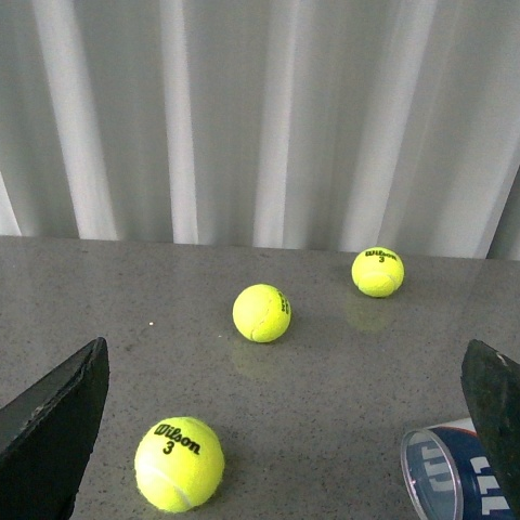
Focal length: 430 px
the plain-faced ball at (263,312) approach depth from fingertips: 31.4 cm
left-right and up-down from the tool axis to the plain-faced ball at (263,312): right 1.6 cm; down 21.6 cm
